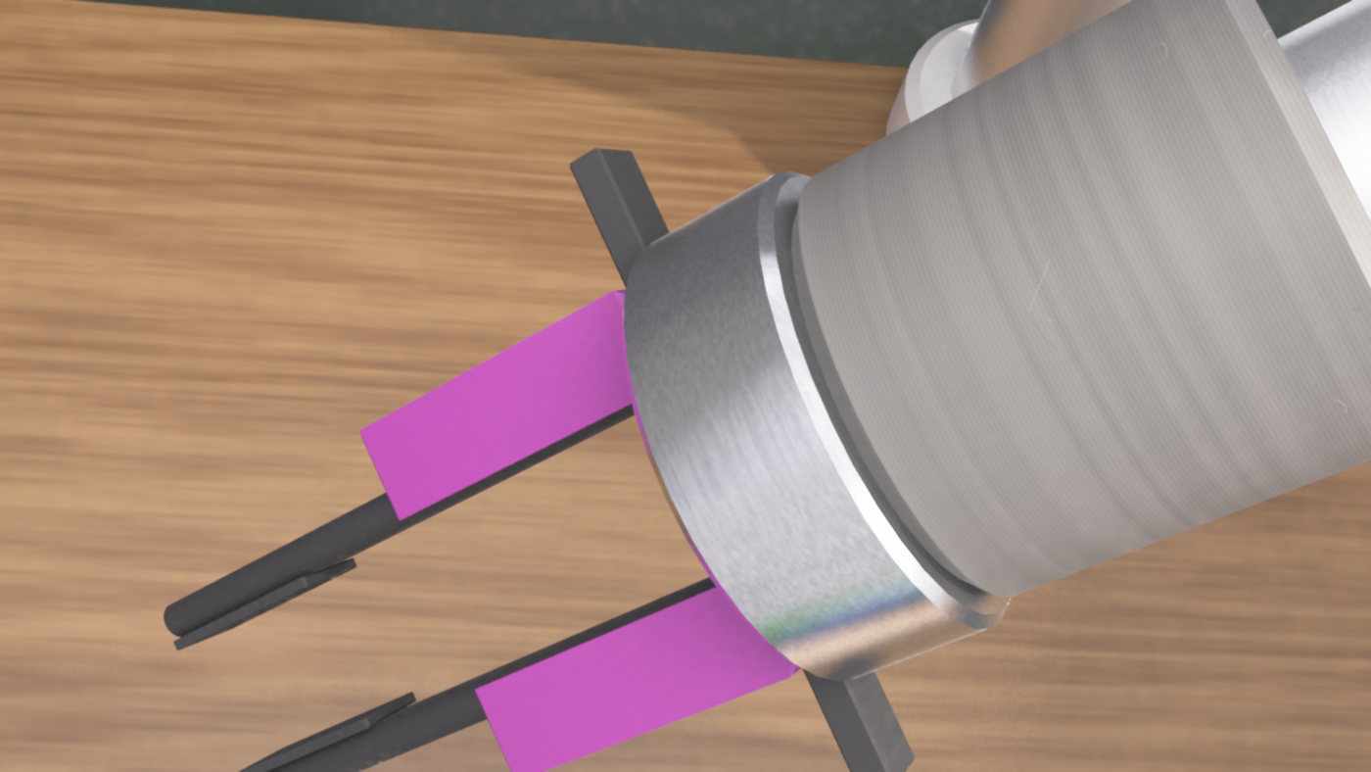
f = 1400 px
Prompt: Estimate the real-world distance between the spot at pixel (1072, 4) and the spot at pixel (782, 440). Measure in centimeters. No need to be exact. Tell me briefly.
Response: I'd say 26 centimeters.

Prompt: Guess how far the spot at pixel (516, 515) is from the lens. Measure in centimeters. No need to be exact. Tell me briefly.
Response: It's 43 centimeters away.

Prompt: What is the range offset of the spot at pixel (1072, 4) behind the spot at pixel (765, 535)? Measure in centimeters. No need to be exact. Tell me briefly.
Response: 21 centimeters farther.

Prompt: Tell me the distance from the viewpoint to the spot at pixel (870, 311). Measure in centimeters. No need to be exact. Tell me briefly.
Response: Roughly 17 centimeters.

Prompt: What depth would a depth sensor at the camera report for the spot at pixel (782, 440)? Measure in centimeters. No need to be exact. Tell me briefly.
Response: Maybe 18 centimeters.

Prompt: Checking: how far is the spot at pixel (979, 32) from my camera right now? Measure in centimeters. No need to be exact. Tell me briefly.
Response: It's about 43 centimeters away.

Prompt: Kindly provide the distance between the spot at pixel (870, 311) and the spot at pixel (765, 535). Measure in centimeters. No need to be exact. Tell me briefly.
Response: About 3 centimeters.

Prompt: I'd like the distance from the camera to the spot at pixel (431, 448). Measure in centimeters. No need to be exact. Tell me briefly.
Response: Close to 23 centimeters.

